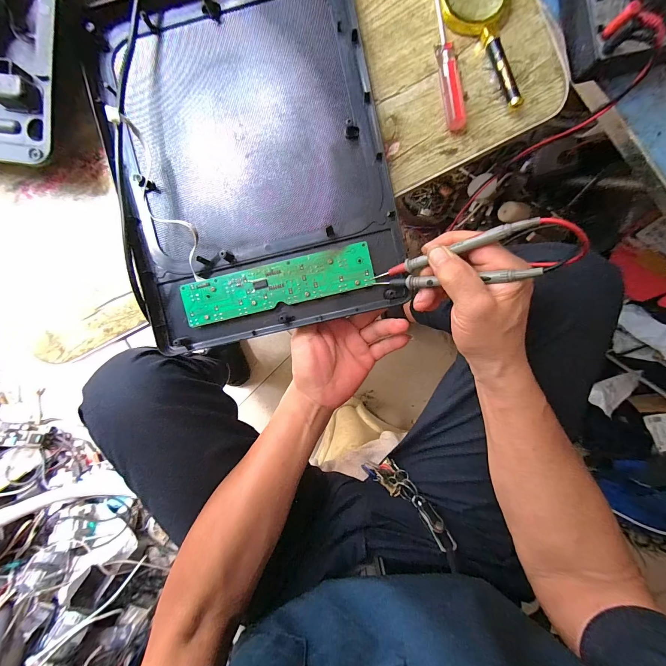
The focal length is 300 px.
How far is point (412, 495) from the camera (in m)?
0.401
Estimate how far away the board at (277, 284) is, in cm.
32.8
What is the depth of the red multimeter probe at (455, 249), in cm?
27.1
